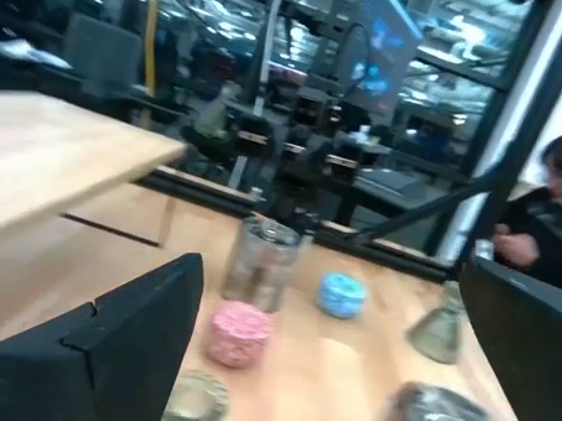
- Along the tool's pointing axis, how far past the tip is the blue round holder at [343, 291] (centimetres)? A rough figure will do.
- Looks like 35cm.
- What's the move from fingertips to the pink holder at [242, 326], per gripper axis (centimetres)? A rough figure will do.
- 6cm to the left, 18cm down and 21cm forward, gripper frame.
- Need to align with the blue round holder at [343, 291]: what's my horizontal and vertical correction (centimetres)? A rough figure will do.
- Shift 5cm to the right and 23cm down.
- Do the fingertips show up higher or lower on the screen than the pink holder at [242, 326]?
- The fingertips are higher in the photo.
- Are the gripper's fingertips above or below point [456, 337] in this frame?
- In the frame, the gripper's fingertips are above point [456, 337].
